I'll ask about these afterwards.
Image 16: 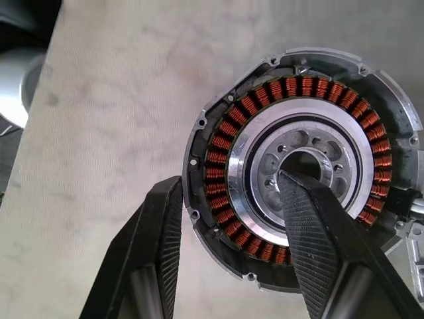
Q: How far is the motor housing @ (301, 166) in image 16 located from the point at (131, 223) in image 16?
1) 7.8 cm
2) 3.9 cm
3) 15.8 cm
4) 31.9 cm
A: 1)
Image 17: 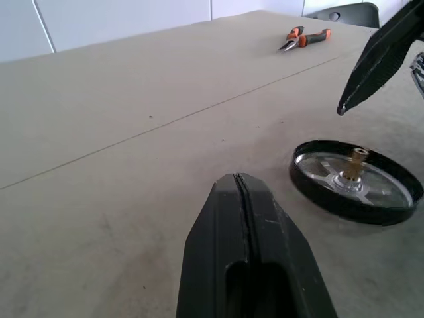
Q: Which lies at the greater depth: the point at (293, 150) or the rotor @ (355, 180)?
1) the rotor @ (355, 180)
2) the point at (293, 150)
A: 2)
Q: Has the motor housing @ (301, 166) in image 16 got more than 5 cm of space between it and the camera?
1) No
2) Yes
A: 2)
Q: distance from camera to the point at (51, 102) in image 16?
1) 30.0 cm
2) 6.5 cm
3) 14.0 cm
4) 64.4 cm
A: 3)
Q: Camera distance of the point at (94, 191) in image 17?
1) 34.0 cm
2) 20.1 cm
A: 2)
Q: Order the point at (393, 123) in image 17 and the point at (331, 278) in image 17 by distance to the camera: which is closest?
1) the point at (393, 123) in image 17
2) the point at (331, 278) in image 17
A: 2)
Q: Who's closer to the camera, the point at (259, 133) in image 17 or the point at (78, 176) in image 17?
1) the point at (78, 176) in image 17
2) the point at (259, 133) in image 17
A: 1)
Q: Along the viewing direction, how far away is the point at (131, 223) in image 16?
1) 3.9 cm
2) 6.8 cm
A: 2)
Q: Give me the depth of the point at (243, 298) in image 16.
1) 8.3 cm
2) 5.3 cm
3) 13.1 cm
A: 3)
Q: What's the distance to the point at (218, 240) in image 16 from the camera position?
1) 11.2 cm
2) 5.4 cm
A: 1)
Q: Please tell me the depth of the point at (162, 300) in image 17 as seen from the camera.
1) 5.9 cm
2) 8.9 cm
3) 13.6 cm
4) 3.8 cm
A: 3)
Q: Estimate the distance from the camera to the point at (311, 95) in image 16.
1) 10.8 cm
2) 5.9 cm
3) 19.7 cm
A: 1)
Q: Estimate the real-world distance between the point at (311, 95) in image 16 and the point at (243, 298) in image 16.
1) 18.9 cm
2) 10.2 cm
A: 2)
